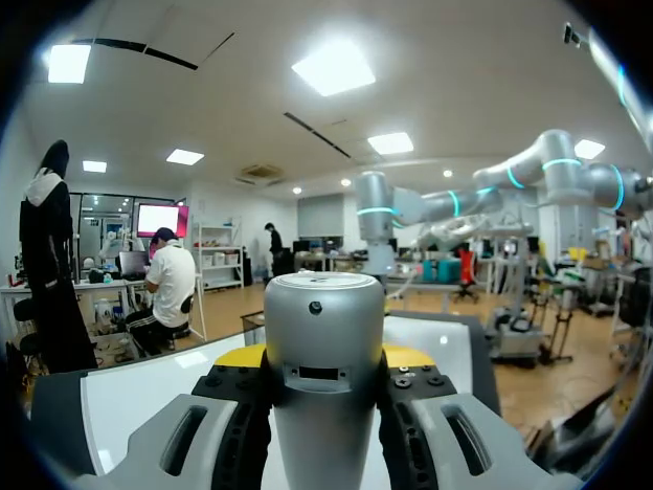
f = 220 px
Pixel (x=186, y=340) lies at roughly 192 centimetres from the camera.
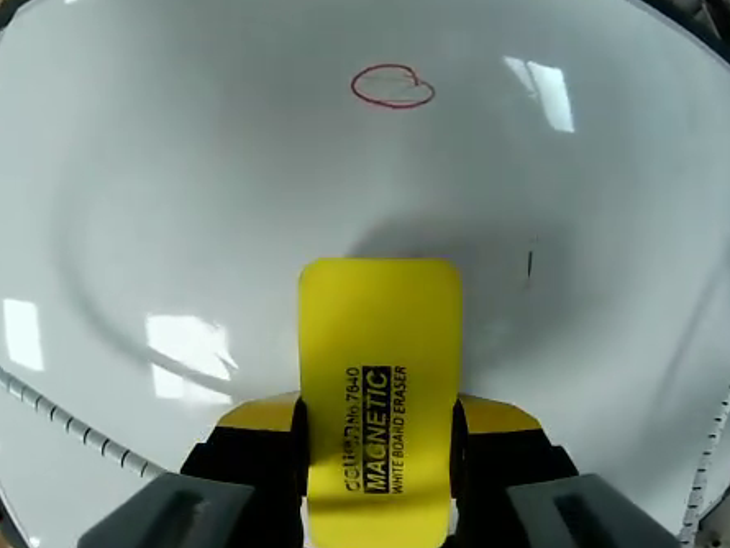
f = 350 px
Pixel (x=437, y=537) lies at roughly 9 centimetres from the camera.
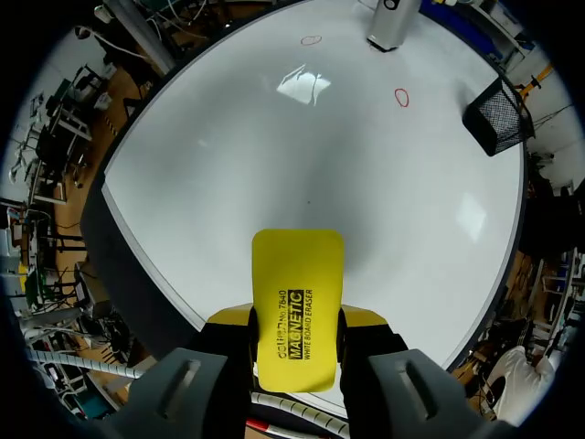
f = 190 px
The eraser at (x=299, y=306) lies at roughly 9 centimetres from the camera.
